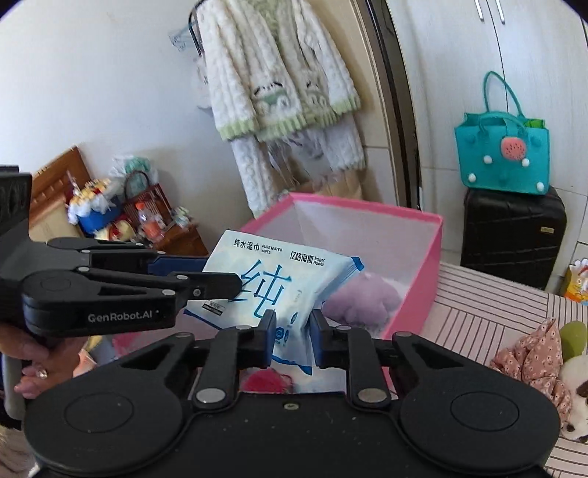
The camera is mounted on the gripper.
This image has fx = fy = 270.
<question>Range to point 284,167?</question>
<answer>Roughly 60.1 in from the viewpoint.</answer>
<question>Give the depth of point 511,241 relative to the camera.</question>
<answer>It's about 24.7 in away.</answer>
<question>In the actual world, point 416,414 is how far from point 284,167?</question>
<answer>Estimated: 62.1 in.</answer>
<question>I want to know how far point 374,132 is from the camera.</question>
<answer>Somewhere near 42.7 in.</answer>
